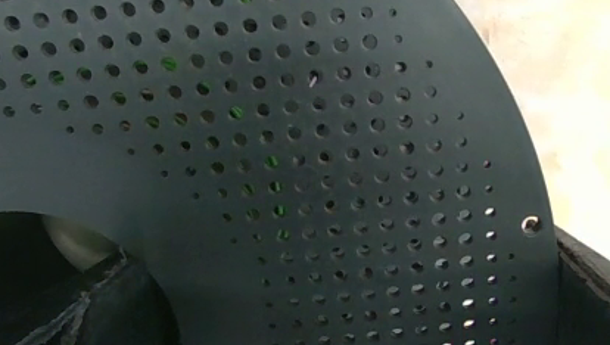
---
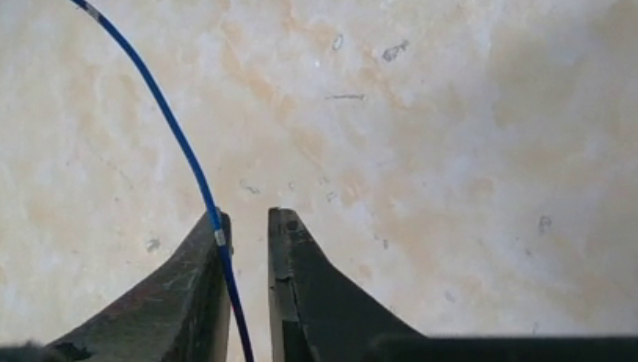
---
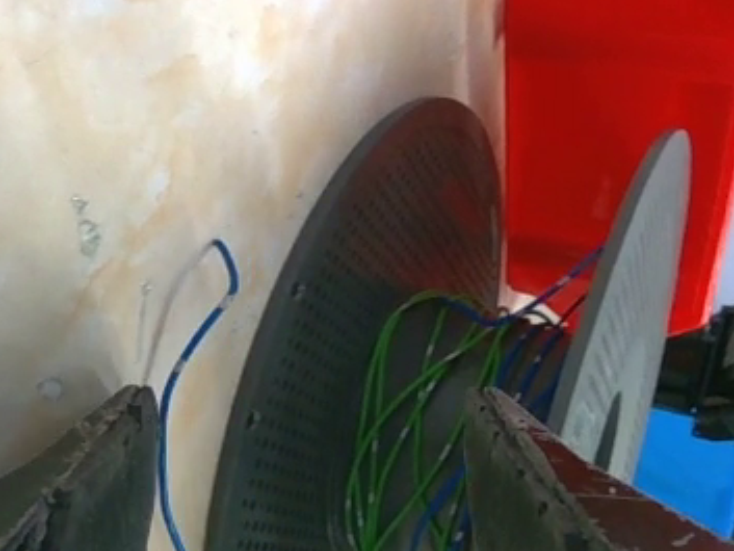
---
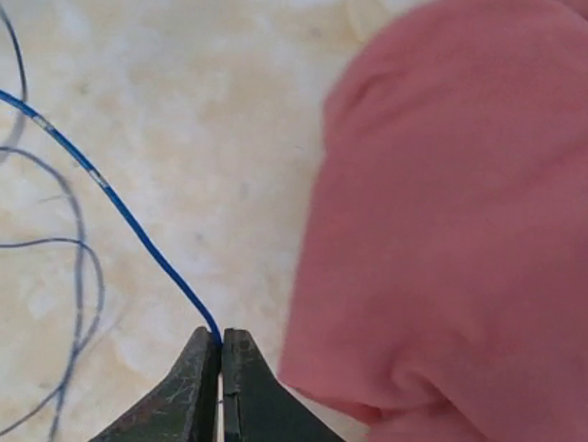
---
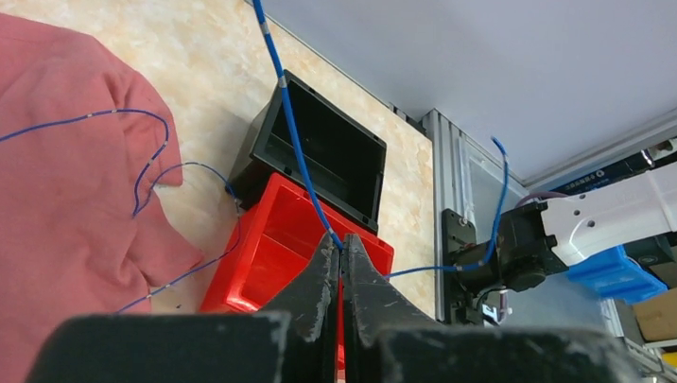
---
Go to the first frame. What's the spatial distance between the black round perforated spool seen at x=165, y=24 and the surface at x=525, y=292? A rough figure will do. 0.08 m
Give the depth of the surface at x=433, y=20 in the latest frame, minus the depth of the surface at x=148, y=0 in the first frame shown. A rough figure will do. 0.52 m
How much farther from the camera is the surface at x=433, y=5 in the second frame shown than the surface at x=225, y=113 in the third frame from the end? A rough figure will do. 0.07 m
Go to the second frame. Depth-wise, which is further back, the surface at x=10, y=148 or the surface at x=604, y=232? The surface at x=10, y=148
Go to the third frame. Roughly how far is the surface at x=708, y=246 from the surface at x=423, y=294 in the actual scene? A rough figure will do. 0.11 m
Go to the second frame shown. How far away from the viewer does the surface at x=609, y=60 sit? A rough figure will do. 0.20 m
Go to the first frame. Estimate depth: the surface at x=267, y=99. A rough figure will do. 0.11 m
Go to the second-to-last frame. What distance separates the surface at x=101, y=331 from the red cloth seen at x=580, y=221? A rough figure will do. 0.22 m
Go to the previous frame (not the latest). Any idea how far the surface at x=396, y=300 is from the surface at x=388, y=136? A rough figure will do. 0.06 m
